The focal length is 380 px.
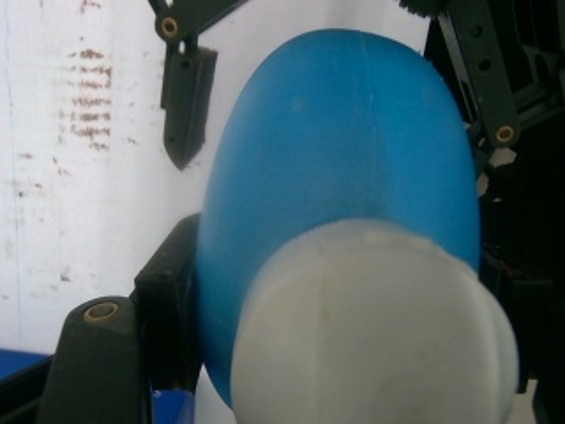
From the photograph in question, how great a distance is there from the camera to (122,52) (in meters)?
0.287

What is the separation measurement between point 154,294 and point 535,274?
7.8cm

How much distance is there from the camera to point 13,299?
0.333 meters

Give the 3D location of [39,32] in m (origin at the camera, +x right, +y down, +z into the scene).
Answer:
(-0.178, -0.132, 0.282)

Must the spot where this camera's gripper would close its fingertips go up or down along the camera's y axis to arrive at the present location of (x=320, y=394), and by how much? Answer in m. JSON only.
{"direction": "down", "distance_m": 0.018}

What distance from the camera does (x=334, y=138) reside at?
0.235ft

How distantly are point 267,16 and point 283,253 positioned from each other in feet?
0.889

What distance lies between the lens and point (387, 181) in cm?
7.0

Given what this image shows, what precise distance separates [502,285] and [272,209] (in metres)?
0.052

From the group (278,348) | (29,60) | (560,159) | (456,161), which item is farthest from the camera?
(560,159)

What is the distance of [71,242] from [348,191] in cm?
31.6

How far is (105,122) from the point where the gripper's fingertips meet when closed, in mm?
249

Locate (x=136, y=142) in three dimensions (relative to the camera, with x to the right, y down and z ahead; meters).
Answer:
(-0.114, -0.055, 0.302)

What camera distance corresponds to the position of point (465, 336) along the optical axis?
5.4 centimetres

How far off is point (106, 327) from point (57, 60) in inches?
11.46

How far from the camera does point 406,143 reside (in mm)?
73

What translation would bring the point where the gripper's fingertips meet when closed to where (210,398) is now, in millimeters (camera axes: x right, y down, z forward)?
(-78, 167, 246)

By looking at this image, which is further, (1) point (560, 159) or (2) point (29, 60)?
(1) point (560, 159)

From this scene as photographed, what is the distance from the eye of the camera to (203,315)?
7.9 centimetres

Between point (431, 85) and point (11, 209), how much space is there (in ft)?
1.128

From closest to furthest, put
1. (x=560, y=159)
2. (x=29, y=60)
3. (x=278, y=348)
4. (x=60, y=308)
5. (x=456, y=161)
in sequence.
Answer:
(x=278, y=348), (x=456, y=161), (x=29, y=60), (x=60, y=308), (x=560, y=159)

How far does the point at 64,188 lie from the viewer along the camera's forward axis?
31.0 cm

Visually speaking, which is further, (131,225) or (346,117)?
(131,225)

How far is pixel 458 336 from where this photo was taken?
5.4 cm

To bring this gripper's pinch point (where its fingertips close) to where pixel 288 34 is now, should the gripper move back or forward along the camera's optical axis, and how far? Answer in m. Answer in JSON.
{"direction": "forward", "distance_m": 0.177}

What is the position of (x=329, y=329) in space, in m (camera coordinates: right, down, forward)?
(0.007, 0.017, 0.054)
